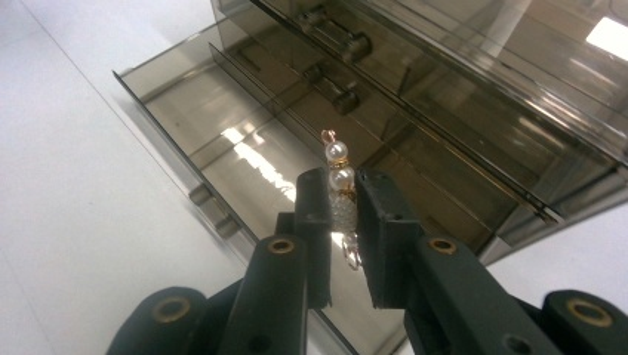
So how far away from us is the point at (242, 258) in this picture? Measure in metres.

It's roughly 0.178 metres from the lens.

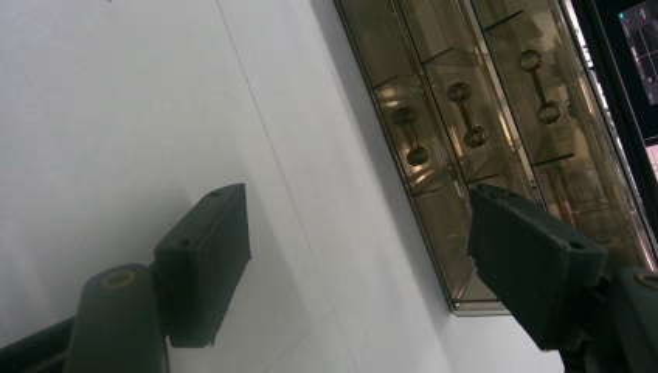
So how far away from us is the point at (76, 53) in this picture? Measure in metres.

It's roughly 0.096 metres from the lens.

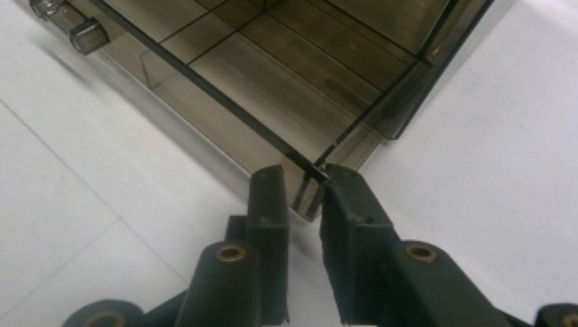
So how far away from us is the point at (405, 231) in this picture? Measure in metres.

It's roughly 0.130 metres from the lens.

